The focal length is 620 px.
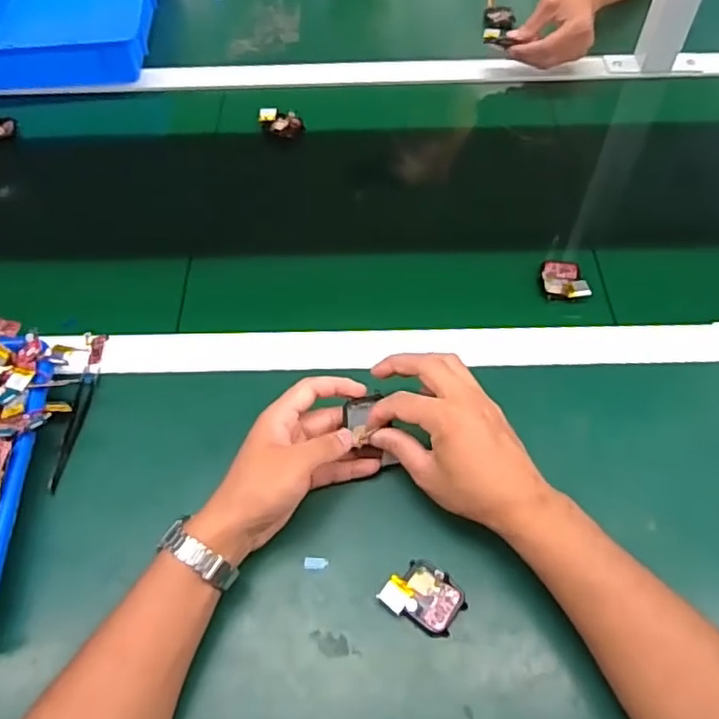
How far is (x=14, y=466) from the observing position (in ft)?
1.536

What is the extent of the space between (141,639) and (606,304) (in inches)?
18.83

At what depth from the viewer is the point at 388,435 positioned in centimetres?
45.7

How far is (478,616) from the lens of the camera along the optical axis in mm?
431

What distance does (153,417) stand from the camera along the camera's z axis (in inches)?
21.15

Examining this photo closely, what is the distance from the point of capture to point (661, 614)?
371mm

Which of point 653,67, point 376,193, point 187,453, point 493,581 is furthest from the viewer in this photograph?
point 376,193

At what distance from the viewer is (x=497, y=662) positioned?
418 millimetres

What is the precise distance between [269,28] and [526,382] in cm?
60.8

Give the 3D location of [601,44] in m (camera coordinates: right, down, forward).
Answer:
(0.328, -0.426, 0.841)

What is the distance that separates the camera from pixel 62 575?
0.455 metres

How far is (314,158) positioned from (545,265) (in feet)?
2.679

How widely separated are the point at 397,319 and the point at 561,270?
0.542 feet

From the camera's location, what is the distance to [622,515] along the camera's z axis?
0.482 meters

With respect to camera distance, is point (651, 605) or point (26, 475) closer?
point (651, 605)

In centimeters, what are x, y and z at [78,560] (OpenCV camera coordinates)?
(-20.9, 14.9, 46.1)

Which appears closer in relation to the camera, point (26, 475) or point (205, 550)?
point (205, 550)

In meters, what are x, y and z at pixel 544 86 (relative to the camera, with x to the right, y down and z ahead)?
(0.243, -0.359, 0.818)

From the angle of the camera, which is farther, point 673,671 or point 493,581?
point 493,581

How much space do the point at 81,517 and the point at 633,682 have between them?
40.0cm

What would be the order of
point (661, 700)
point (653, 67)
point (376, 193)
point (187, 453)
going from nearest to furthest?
point (661, 700) → point (187, 453) → point (653, 67) → point (376, 193)

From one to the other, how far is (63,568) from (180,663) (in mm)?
129

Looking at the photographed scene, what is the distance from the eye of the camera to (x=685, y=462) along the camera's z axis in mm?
495
